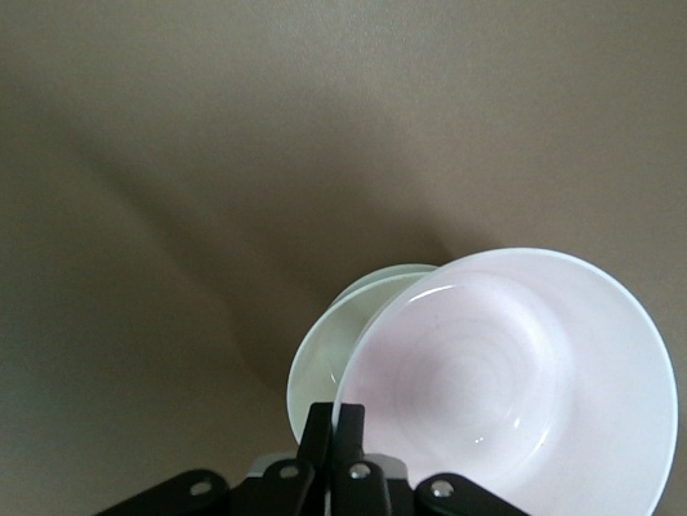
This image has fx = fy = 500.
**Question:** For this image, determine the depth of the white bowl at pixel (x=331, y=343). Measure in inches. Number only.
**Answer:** 8.9

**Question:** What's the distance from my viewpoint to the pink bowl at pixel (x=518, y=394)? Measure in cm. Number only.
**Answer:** 19.7

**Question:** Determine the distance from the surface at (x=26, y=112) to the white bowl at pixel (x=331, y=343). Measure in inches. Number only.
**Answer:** 6.6

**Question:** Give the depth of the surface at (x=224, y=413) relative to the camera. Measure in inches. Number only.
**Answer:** 10.7

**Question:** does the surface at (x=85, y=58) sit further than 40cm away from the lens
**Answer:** No.

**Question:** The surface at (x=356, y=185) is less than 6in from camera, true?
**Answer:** No.

